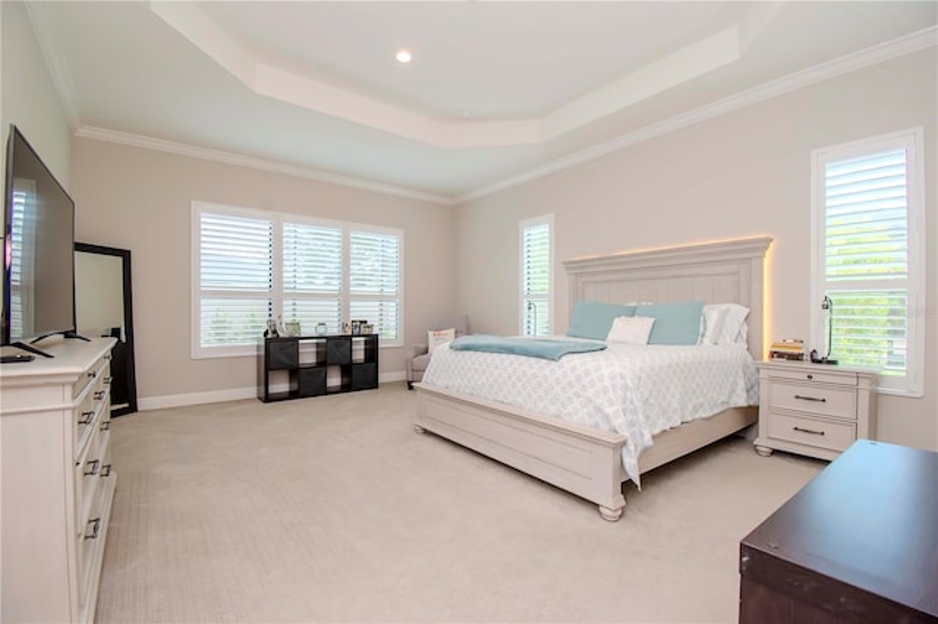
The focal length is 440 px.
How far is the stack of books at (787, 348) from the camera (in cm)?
326.8
